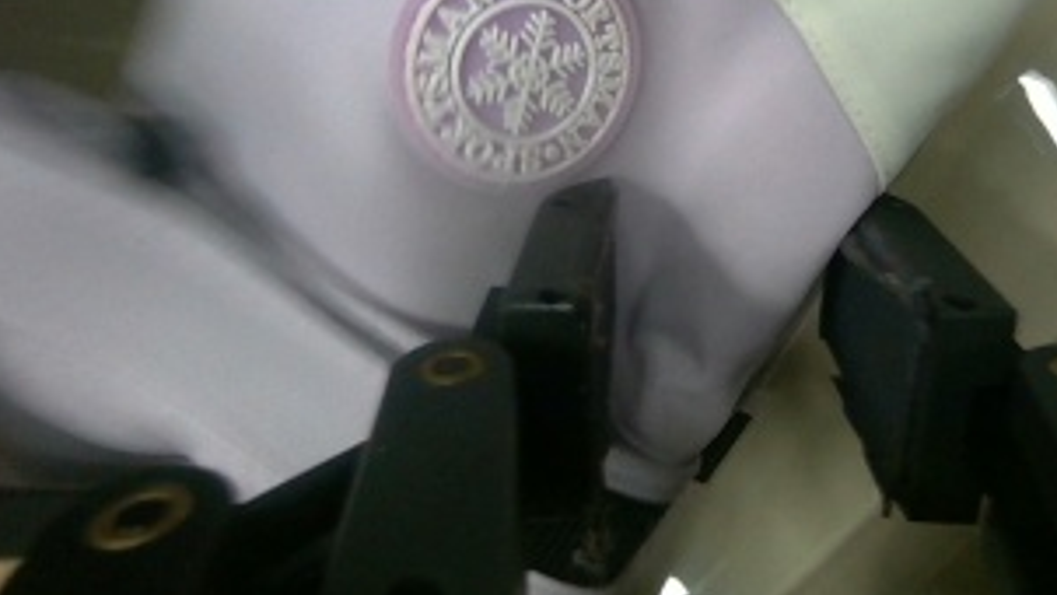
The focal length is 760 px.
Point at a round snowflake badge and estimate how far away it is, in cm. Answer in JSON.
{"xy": [516, 36], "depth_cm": 8.6}
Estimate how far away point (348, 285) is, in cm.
9.8
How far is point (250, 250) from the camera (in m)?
0.099
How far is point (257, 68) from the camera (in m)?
0.095
